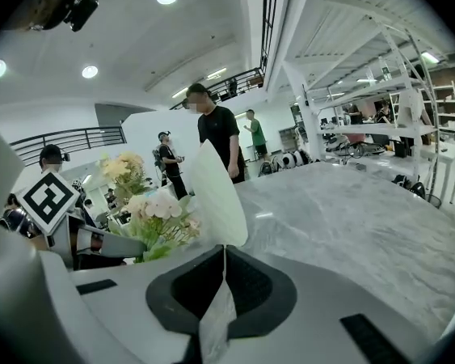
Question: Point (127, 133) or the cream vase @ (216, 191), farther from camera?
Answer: point (127, 133)

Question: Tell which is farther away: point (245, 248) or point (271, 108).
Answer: point (271, 108)

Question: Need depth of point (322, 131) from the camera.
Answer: 1.843 m

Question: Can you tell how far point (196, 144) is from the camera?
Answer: 3.582 m

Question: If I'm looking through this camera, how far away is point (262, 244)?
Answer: 0.215 m

